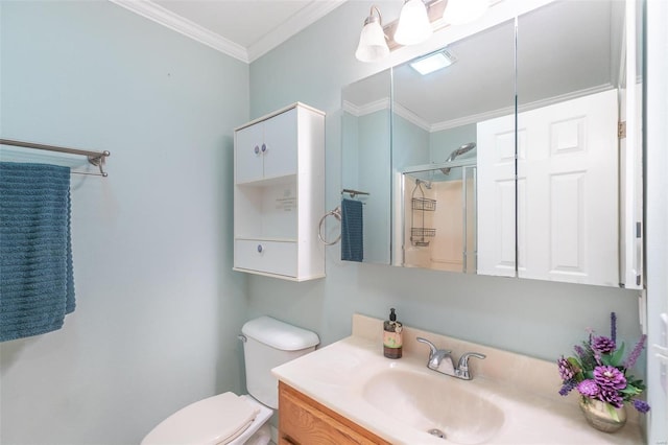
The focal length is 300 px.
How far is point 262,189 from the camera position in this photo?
1.85 meters

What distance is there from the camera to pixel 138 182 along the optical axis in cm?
150

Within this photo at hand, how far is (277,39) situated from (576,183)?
1.65 metres

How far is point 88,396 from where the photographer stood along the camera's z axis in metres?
1.35

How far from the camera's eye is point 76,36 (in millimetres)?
1332

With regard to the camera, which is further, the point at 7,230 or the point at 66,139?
the point at 66,139

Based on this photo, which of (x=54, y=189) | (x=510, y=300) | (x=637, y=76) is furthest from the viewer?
(x=54, y=189)

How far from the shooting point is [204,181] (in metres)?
1.74

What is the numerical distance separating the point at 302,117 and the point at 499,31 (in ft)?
2.67

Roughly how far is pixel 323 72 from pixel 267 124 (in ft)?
1.26

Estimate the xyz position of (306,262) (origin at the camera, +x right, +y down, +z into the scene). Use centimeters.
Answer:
(-13, 19, 141)

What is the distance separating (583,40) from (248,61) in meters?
1.76

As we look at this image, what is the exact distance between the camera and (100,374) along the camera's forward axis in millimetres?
1383

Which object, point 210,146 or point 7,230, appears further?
point 210,146

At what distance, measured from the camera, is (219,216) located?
181 centimetres

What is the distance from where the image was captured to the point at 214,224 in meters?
1.78

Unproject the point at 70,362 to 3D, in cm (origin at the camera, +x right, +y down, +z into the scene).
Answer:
(-115, 61, 131)

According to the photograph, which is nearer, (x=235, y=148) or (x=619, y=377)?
(x=619, y=377)

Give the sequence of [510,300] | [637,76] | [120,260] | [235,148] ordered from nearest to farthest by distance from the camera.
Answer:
[637,76] → [510,300] → [120,260] → [235,148]

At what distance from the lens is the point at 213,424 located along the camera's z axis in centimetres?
129

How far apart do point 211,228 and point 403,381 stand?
131cm

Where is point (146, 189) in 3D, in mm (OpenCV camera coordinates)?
(-955, -168, 1525)

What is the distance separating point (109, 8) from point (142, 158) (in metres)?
0.70
